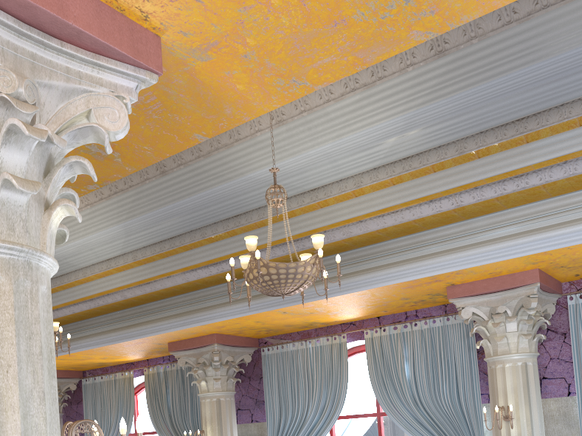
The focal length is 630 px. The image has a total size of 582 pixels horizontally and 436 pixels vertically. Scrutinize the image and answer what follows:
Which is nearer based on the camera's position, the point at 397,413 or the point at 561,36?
the point at 561,36

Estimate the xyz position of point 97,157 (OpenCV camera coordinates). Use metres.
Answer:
(-1.06, -0.31, 3.67)

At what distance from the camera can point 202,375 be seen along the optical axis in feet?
32.1

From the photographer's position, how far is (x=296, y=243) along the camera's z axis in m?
7.62

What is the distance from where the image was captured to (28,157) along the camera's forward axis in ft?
7.53

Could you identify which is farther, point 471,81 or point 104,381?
point 104,381

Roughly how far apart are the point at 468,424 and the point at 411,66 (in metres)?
4.49

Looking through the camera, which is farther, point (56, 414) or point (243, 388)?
point (243, 388)

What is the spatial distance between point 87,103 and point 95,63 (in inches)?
5.5

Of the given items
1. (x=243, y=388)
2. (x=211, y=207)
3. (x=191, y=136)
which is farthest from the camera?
(x=243, y=388)

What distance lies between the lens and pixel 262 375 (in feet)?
33.0

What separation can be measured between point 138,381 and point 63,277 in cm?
353

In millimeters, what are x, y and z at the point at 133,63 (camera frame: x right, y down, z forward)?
(-590, -553, 2607)

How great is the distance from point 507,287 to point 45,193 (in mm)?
5828

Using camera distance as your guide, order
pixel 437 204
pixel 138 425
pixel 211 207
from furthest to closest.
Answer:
pixel 211 207
pixel 437 204
pixel 138 425

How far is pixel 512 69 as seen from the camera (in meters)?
5.67

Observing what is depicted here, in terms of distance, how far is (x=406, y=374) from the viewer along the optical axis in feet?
28.3

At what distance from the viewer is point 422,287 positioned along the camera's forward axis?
295 inches

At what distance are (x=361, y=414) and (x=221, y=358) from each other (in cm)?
237

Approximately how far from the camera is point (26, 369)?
2.10 meters

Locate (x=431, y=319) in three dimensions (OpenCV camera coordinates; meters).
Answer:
(1.92, 1.34, 8.59)

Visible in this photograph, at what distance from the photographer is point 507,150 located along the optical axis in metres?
6.15

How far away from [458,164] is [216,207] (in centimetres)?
289
